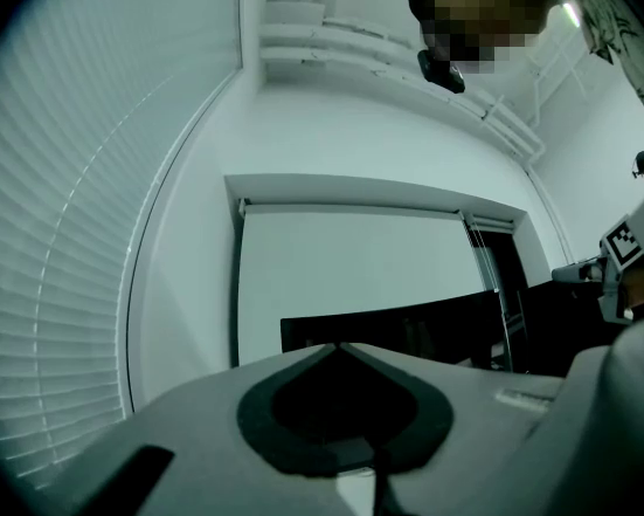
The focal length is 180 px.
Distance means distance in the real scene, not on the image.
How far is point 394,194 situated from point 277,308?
753 millimetres

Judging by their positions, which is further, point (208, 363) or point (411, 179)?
point (411, 179)

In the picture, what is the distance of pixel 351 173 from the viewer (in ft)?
2.324

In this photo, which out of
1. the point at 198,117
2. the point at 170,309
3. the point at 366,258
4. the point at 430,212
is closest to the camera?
the point at 170,309

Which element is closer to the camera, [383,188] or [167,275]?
[167,275]

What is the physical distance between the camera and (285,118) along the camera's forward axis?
843mm

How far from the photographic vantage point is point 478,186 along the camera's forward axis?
0.867m

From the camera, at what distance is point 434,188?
30.64 inches

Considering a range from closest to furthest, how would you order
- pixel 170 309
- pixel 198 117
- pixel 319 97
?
pixel 170 309
pixel 198 117
pixel 319 97

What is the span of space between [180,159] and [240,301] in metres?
0.493

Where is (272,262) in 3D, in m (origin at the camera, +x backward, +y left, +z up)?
(-0.685, 0.194, -0.018)

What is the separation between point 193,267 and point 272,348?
371 millimetres

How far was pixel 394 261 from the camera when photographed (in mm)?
756

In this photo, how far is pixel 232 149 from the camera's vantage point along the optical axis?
2.250ft

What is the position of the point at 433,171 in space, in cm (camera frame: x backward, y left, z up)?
(-82.2, -61.2, 48.7)

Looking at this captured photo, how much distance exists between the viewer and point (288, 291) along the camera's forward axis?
0.652 metres

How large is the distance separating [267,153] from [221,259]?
19.25 inches

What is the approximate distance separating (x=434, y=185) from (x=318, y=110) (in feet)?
2.714

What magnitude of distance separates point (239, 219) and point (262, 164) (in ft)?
0.934

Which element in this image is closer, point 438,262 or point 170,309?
point 170,309

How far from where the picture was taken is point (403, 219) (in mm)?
856

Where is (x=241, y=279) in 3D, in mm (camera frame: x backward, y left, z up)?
(-646, 310, -80)

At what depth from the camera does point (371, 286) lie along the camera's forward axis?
2.297 feet
